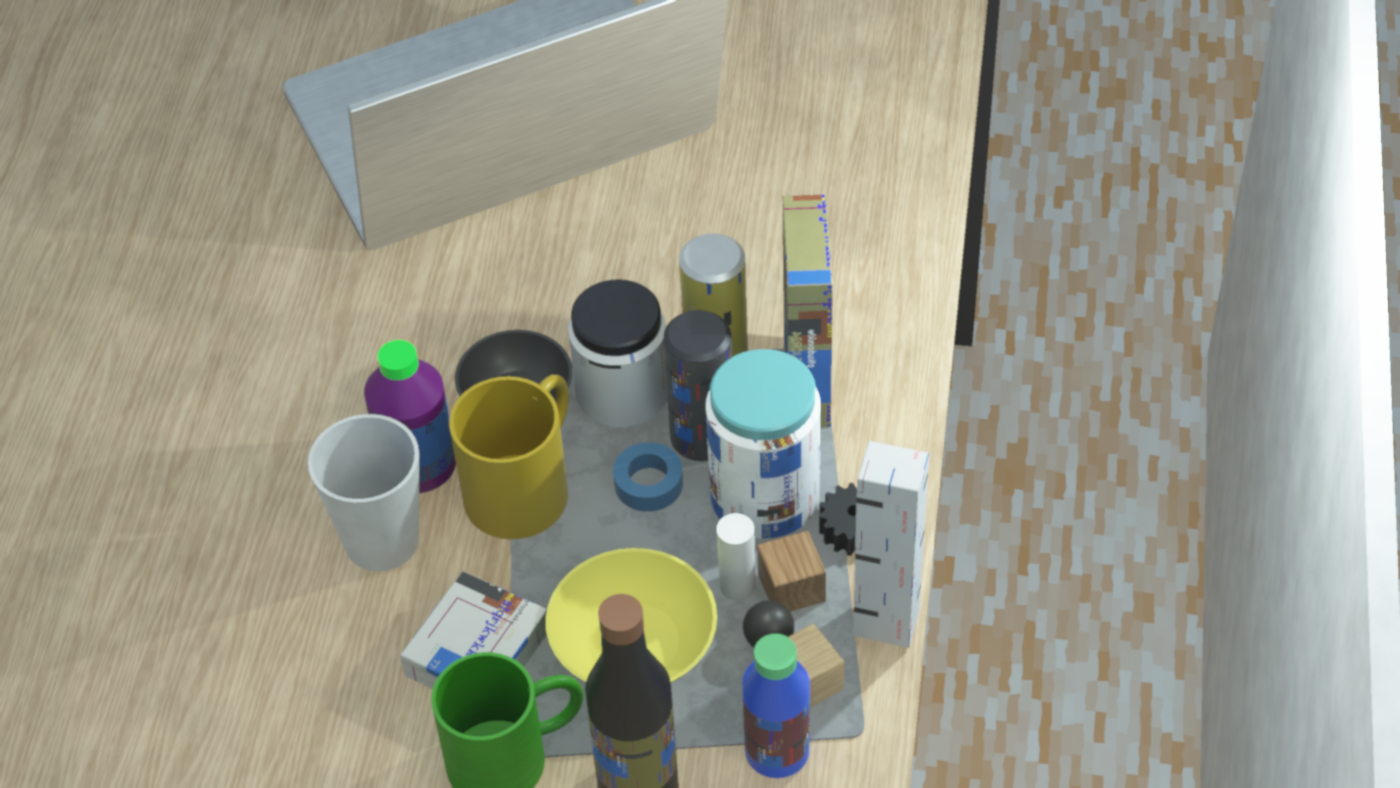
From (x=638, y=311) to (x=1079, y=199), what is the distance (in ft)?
4.50

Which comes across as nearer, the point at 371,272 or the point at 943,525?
the point at 371,272

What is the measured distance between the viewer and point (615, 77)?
2148 millimetres

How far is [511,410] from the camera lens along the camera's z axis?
2.01 meters

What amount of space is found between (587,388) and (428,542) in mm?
178

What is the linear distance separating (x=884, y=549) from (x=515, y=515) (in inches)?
12.36

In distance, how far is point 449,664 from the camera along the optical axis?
1.90 m

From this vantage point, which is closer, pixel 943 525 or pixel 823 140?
pixel 823 140

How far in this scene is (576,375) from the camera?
204.9 cm

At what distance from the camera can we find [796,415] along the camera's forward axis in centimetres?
189.8

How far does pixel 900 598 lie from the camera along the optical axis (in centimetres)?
188.2

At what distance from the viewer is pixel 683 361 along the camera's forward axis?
6.397ft

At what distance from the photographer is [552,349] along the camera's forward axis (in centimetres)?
209.8

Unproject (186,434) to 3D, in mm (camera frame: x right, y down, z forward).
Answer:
(-424, 33, 2088)

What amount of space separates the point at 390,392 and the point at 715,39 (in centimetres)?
44.5

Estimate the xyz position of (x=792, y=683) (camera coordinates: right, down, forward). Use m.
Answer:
(0.065, 0.204, 1.785)

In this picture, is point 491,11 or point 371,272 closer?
point 371,272

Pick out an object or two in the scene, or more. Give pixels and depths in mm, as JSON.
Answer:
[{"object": "block", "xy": [792, 571], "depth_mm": 1929}, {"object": "box", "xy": [473, 628], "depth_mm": 1920}]
